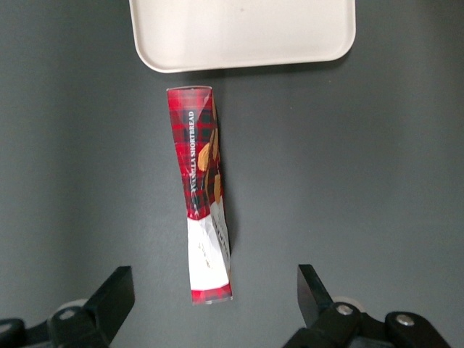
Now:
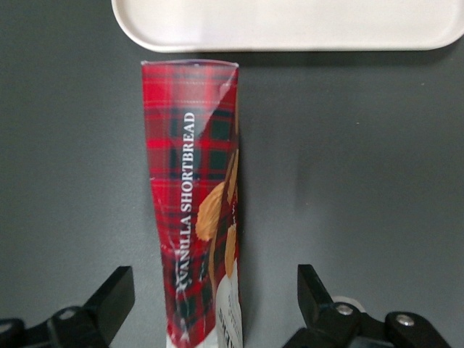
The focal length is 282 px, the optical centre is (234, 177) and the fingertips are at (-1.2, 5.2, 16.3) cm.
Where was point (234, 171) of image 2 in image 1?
[215, 141]
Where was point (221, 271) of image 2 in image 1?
[212, 198]
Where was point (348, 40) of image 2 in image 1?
[281, 57]
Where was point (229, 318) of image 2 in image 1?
[219, 225]
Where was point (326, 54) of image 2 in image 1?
[268, 67]
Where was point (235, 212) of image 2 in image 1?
[218, 167]
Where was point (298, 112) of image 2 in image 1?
[253, 103]
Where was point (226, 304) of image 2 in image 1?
[216, 217]
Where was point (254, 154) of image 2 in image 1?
[228, 131]
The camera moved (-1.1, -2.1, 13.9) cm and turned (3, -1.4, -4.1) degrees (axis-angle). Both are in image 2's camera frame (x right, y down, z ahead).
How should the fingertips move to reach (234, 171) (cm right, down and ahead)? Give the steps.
In image 1: (215, 141)
Lens distortion: small
With the camera's turn undone = (215, 141) rotated by (-3, 1.4, 4.1) degrees = (224, 155)
Disparity in y = 155 - 171 = -16 px
Pixels from centre = 155 - 177 = -22 px
Depth = (focal length * move down - pixels from centre * move ahead) / disparity = (282 * (-2.1) - (-22) * 13.9) / (-16) = (-592.2 - (-305.8)) / (-16) = -286.4 / (-16) = 17.9 cm
Right of the camera = (x - centre x) * depth / focal length = (234 - 234) * 17.9 / 282 = 0.0 cm
Down from the camera = (y - centre y) * depth / focal length = (171 - 177) * 17.9 / 282 = -0.4 cm
From the fingertips = (right, down, depth) - fingertips = (0.0, -0.4, 17.9) - (-1.2, 5.2, 16.3) = (1.2, -5.6, 1.6) cm
Between the fingers? no
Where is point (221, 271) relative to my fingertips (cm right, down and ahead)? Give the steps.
In image 1: (212, 198)
Lens distortion: small
With the camera's turn undone = (212, 198) rotated by (-3, 1.4, 4.1) degrees = (217, 211)
Disparity in y = 211 - 271 = -60 px
Pixels from centre = 211 - 177 = 34 px
Depth = (focal length * move down - pixels from centre * move ahead) / disparity = (282 * (-2.1) - 34 * 13.9) / (-60) = (-592.2 - 472.6) / (-60) = -1064.8 / (-60) = 17.7 cm
Right of the camera = (x - centre x) * depth / focal length = (221 - 234) * 17.7 / 282 = -0.8 cm
Down from the camera = (y - centre y) * depth / focal length = (271 - 177) * 17.7 / 282 = 5.9 cm
From the fingertips = (right, down, depth) - fingertips = (-0.8, 5.9, 17.7) - (-1.2, 5.2, 16.3) = (0.4, 0.7, 1.4) cm
Between the fingers? maybe
